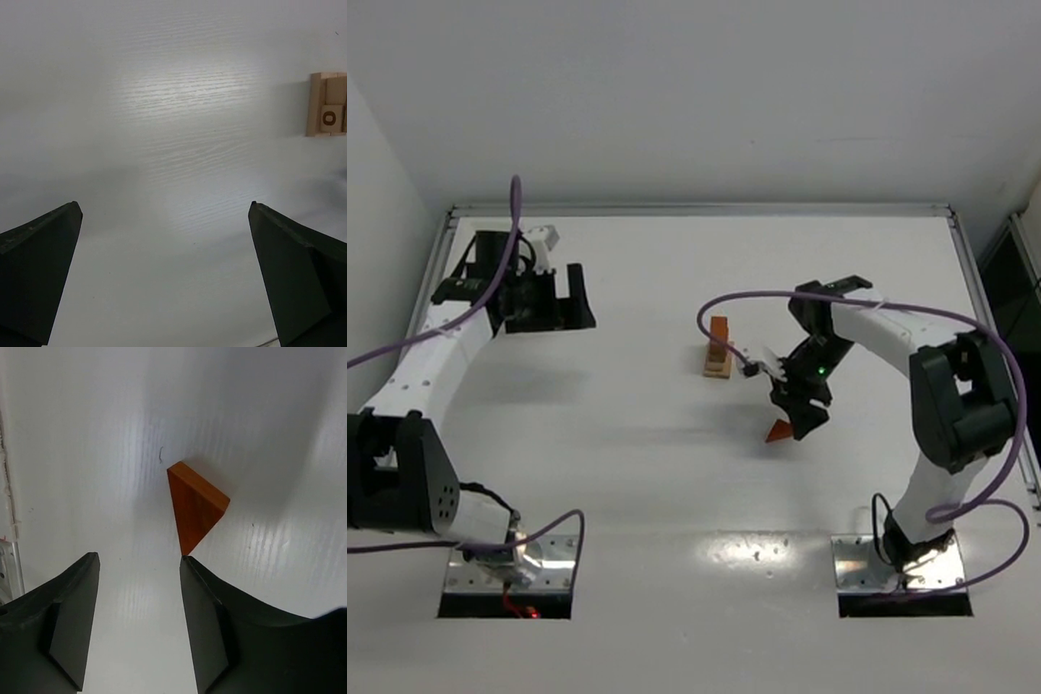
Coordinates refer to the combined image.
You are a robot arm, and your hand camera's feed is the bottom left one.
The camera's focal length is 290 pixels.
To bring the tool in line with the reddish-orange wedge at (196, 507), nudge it right.
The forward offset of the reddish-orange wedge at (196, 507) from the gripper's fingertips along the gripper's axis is 3.2 centimetres.
